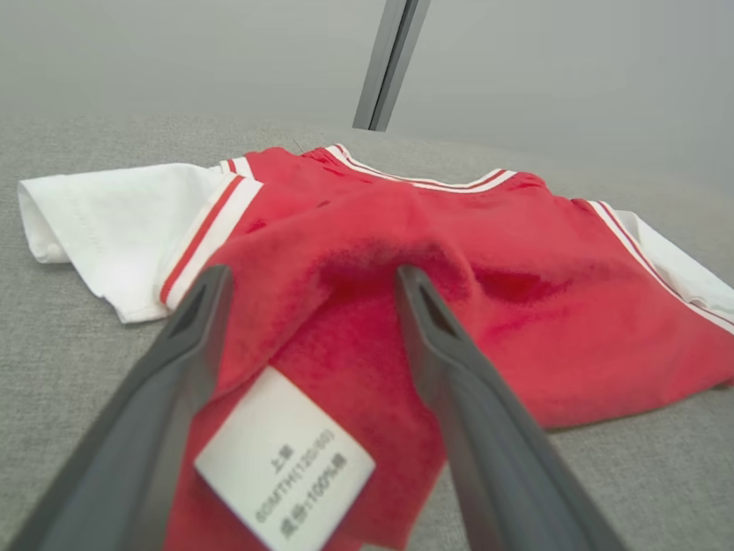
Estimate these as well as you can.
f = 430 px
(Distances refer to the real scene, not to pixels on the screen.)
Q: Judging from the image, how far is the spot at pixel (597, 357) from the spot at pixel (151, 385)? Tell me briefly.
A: About 19.6 cm apart.
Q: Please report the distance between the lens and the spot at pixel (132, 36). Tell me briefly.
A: About 52.7 cm from the camera.
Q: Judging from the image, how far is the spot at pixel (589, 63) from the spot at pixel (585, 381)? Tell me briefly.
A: Close to 69.6 cm.
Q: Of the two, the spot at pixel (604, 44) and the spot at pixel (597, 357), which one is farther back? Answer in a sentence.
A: The farther one is the spot at pixel (604, 44).
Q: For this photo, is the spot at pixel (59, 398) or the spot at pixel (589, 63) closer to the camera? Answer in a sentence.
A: Pretty sure it's the spot at pixel (59, 398).
